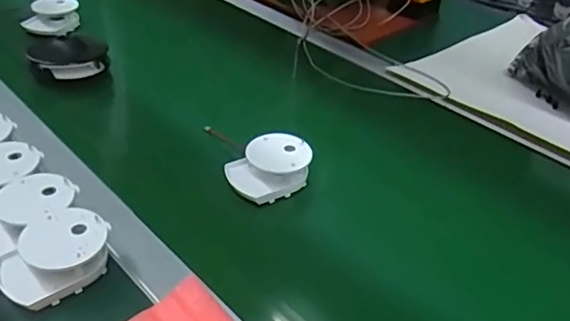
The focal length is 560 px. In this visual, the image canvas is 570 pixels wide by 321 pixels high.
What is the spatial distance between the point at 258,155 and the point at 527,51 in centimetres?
45.0

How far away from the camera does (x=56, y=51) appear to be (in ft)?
2.289

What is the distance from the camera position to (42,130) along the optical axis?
2.005 feet

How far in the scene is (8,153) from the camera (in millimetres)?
509

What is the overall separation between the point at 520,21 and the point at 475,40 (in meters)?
0.134

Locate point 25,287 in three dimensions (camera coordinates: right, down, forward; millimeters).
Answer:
(-190, 93, 409)

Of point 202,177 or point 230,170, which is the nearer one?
point 230,170

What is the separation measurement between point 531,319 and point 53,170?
2.289 ft

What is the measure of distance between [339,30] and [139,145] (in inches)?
18.31

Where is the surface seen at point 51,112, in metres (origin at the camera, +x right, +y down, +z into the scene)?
(-0.301, -0.062, 0.723)

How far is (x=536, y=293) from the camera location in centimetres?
83.1

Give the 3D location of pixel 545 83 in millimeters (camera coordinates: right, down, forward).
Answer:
(347, -103, 747)

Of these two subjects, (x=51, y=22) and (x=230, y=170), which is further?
(x=51, y=22)

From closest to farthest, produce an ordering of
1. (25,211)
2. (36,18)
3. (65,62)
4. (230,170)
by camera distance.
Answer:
1. (25,211)
2. (230,170)
3. (65,62)
4. (36,18)

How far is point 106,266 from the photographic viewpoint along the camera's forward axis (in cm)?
44.3

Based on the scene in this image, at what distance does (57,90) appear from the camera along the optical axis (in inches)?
27.53

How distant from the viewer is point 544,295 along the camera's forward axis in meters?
0.824

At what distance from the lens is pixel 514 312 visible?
33.25 inches

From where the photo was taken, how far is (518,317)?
841 millimetres

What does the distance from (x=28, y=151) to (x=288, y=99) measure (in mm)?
581

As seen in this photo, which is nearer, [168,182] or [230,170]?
[230,170]

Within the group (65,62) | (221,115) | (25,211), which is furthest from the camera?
(221,115)

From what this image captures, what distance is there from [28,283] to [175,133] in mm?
686
